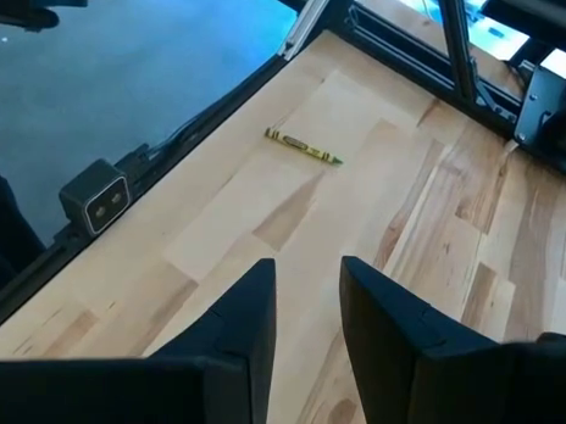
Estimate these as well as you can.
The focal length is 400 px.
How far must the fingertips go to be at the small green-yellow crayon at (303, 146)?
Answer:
13.8 in
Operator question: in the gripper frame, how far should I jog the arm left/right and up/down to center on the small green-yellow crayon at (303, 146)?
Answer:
1.1 in right and 1.5 in down
